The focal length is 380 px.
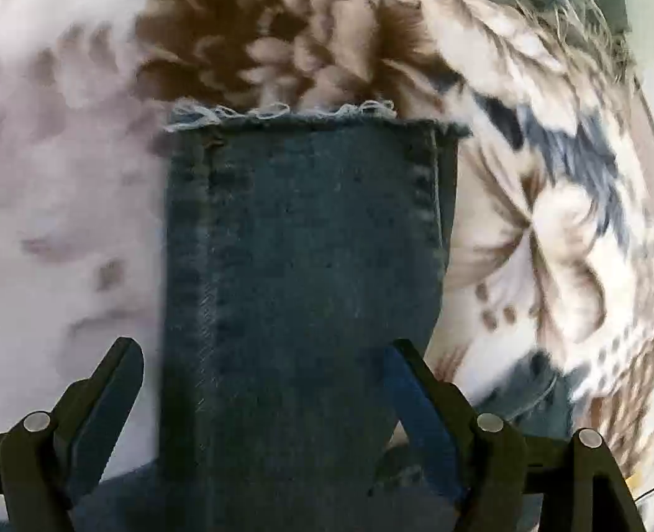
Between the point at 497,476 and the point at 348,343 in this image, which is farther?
the point at 348,343

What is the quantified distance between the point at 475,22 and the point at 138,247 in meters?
0.253

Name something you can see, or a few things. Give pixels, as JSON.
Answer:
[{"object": "frayed hem", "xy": [282, 112]}]

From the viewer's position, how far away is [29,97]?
112mm

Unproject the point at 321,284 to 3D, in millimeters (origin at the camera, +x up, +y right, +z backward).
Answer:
(-7, -2, -147)

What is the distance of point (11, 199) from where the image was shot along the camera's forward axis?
0.111 metres

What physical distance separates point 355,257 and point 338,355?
0.039 m

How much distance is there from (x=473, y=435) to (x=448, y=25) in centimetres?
22.9

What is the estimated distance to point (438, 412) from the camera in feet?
0.276

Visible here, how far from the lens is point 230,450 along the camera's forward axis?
0.429 feet

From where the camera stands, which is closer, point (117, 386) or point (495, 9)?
point (117, 386)

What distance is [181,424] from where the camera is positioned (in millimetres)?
129

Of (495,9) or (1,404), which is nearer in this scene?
(1,404)

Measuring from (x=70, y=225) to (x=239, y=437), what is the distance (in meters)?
0.106

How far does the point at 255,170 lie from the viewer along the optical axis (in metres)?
0.144

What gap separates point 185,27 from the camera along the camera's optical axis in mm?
139

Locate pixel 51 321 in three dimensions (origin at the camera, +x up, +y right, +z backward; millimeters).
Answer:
(-23, -105, -116)

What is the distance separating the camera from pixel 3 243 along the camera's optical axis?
0.109m
